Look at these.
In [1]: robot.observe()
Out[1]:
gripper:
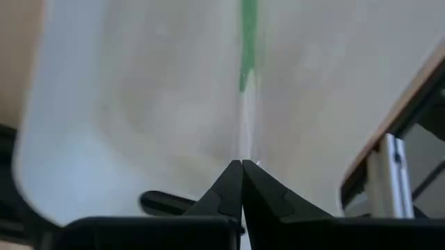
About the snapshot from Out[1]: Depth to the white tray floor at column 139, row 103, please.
approx. 15 cm
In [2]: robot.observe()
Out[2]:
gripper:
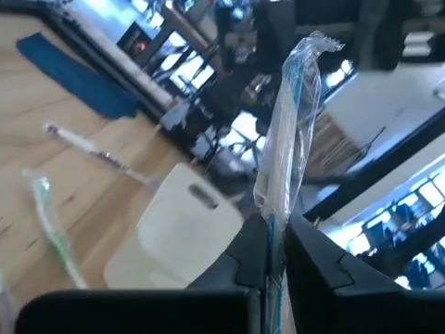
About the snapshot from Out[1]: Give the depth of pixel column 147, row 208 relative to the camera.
approx. 17 cm
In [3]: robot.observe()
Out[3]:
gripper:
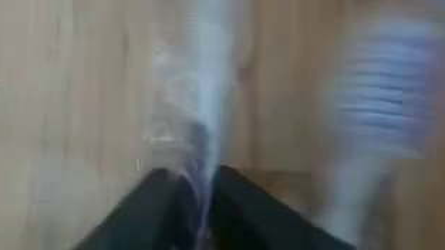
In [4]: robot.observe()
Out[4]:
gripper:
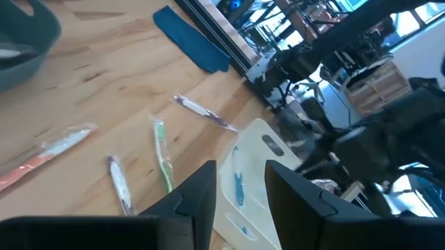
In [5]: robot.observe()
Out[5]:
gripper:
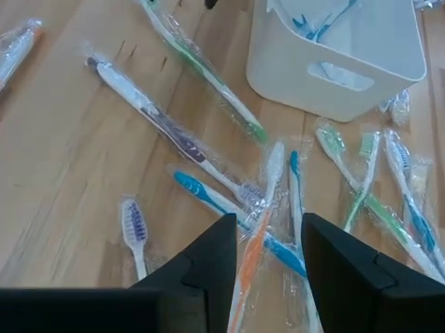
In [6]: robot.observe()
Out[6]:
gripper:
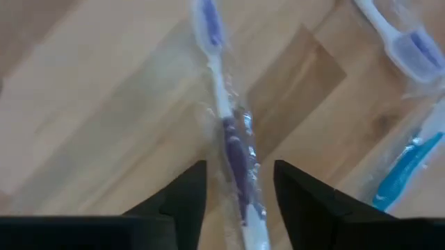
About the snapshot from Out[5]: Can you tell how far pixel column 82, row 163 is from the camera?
approx. 22 cm
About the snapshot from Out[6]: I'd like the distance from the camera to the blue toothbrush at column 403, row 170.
approx. 13 cm
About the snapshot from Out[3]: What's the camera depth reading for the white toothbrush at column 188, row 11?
approx. 10 cm
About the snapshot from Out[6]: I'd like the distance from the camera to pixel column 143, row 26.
approx. 12 cm
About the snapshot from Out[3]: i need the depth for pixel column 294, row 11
approx. 10 cm
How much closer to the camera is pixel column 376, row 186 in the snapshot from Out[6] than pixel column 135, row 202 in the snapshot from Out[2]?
33 cm
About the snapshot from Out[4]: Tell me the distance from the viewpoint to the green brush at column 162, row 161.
approx. 34 cm
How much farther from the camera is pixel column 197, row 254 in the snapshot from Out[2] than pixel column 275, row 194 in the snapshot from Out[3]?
37 cm
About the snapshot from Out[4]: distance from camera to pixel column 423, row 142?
approx. 24 cm
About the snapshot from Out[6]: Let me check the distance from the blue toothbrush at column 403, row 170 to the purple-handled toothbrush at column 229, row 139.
approx. 11 cm
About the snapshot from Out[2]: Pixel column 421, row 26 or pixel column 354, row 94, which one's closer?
pixel column 421, row 26
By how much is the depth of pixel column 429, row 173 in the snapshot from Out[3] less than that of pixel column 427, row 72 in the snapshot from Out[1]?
7 cm
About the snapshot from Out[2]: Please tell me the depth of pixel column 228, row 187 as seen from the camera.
approx. 69 cm
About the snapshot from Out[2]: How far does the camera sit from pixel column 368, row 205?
approx. 461 cm
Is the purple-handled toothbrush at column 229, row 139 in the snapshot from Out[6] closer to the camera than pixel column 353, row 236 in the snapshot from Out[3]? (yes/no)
no
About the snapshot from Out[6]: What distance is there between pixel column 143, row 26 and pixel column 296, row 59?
approx. 9 cm
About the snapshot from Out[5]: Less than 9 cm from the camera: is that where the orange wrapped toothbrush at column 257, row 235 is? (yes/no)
no
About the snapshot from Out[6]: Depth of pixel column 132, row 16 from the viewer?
approx. 12 cm
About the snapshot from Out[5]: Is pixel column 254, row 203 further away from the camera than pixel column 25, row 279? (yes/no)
yes
